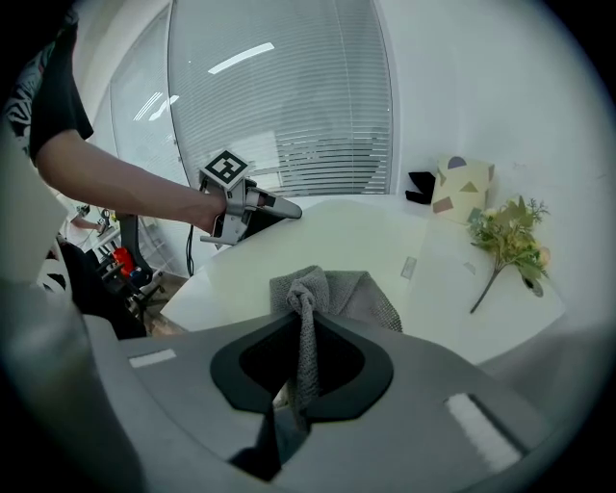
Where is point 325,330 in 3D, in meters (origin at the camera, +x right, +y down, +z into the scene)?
(0.011, 0.053, 0.079)

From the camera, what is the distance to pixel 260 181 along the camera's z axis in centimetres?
66.9

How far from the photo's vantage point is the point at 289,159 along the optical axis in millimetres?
587

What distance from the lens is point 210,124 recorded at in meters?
0.521

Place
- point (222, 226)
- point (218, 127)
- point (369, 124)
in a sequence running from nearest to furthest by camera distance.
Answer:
1. point (222, 226)
2. point (369, 124)
3. point (218, 127)

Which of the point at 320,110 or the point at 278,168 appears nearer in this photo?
the point at 320,110

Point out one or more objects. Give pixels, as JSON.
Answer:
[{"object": "cloth", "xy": [321, 294]}]

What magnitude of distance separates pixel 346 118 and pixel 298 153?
24.2 centimetres

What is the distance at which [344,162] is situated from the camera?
55.5 cm

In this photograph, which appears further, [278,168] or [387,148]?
[278,168]

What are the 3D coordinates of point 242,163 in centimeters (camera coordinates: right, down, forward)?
(-11.4, -13.8, 22.1)

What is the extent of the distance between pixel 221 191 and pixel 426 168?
0.685 m

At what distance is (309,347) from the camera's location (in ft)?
0.276

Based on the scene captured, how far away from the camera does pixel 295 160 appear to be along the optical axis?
586 mm

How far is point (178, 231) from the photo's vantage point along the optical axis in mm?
985

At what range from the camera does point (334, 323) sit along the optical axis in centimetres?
8.2

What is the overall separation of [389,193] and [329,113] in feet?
1.328

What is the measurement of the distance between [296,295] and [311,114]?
656 mm
